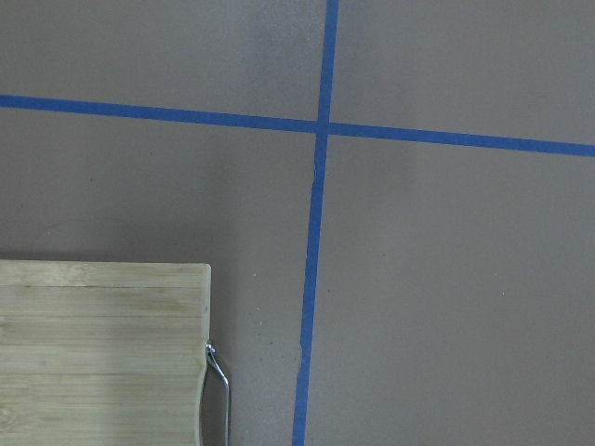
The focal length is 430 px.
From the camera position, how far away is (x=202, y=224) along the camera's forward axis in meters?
0.364

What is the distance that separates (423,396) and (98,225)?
1.028 feet

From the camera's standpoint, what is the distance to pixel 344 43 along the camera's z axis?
376mm

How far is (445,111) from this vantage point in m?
0.380

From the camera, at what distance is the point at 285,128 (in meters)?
0.371

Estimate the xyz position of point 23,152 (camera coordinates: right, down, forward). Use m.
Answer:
(-0.229, -0.057, 0.357)

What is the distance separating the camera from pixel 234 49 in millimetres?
371

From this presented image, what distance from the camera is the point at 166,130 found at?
36.5cm

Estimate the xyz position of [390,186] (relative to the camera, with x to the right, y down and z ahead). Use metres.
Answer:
(0.081, -0.031, 0.375)

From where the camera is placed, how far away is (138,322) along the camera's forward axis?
0.342 m

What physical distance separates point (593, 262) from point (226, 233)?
32.8 centimetres

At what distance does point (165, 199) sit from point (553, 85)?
0.360m

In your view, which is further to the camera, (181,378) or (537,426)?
(537,426)

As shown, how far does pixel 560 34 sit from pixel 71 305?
483 mm

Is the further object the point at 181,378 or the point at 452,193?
the point at 452,193

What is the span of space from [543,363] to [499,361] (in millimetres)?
40

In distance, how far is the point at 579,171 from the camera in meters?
0.386

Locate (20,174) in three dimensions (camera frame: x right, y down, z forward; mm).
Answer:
(-230, -39, 356)

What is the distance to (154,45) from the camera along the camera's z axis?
36.7 centimetres

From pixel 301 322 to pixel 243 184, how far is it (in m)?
0.129

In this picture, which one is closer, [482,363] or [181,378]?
[181,378]
